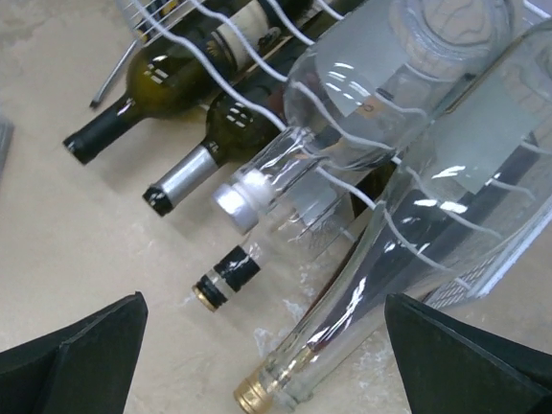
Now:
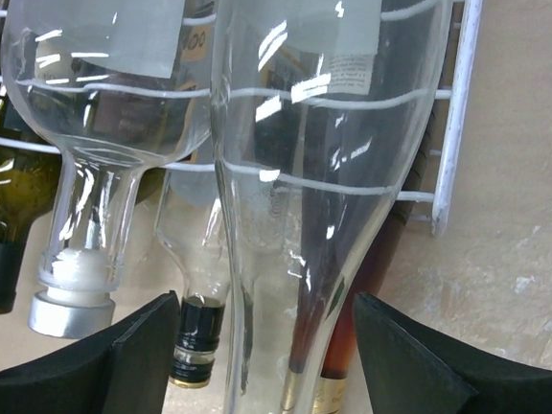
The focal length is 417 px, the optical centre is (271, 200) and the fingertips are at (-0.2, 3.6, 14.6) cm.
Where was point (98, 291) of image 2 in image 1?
[260, 204]
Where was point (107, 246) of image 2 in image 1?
[275, 186]
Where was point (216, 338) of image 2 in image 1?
[242, 283]
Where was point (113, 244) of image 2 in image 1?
[279, 188]
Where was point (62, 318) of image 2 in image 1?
[239, 208]
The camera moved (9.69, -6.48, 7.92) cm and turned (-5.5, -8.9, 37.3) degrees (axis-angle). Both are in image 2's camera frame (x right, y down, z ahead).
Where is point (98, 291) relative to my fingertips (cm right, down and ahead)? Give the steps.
Same point in image 1: (260, 204)
Lens distortion: small
Without the rotation = (260, 204) rotated by (5.5, 8.9, -37.3) degrees = (313, 152)
Disparity in x = 313 - 98 = 215 px
Pixels from centre = 313 - 271 = 42 px
Depth = (focal length * move right - pixels from centre * move ahead) / disparity = (417 * 9.69 - 42 * 7.92) / 215 = (4040.73 - 332.64) / 215 = 3708.09 / 215 = 17.2 cm
Right of the camera = (x - centre x) * depth / focal length = (98 - 271) * 17.2 / 417 = -7.1 cm
Down from the camera = (y - centre y) * depth / focal length = (291 - 200) * 17.2 / 417 = 3.8 cm
Offset = (right, down, depth) - fingertips = (-7.1, 3.8, 17.2) - (-0.2, 3.6, 14.6) = (-6.9, 0.2, 2.6) cm
Is that point where the fingertips would close? no
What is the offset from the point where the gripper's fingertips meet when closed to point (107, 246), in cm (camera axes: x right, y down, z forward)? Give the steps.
Same point in image 1: (275, 186)
Lens distortion: small
Without the rotation = (275, 186) rotated by (5.5, 8.9, -37.3) degrees = (314, 128)
Disparity in x = 314 - 107 = 207 px
Pixels from centre = 314 - 271 = 43 px
Depth = (focal length * move right - pixels from centre * move ahead) / disparity = (417 * 9.69 - 43 * 7.92) / 207 = (4040.73 - 340.56) / 207 = 3700.17 / 207 = 17.9 cm
Right of the camera = (x - centre x) * depth / focal length = (107 - 271) * 17.9 / 417 = -7.0 cm
Down from the camera = (y - centre y) * depth / focal length = (246 - 200) * 17.9 / 417 = 2.0 cm
Offset = (right, down, depth) - fingertips = (-7.0, 2.0, 17.9) - (-0.2, 3.6, 14.6) = (-6.8, -1.6, 3.3) cm
Is that point where the fingertips would close? no
